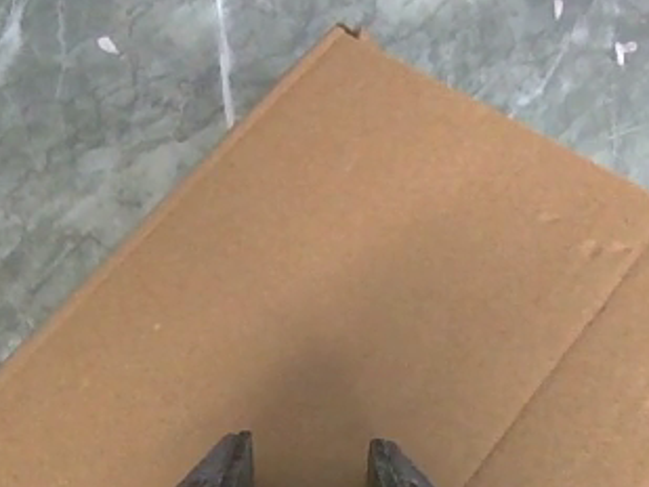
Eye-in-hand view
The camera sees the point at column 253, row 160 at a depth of 19 centimetres.
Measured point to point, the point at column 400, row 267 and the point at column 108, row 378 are 6 centimetres apart.
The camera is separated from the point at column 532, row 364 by 16 centimetres.
